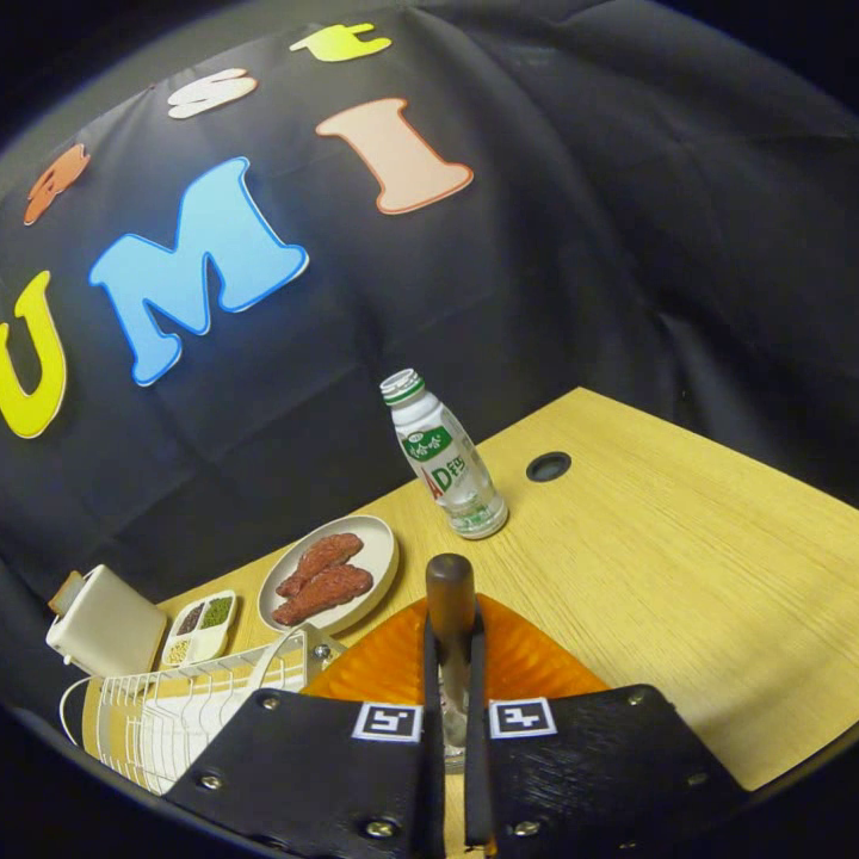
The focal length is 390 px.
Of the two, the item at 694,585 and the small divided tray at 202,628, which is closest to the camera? item at 694,585
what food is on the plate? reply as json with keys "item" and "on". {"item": "two reddish-brown drumsticks", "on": "plate"}
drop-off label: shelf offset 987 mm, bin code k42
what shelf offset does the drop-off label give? the label gives a shelf offset of 987 mm.
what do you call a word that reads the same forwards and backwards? it's called a palindrome.
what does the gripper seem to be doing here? holding a dark-topped object
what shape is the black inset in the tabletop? it's round.
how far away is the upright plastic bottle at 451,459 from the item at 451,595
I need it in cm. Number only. 24.2
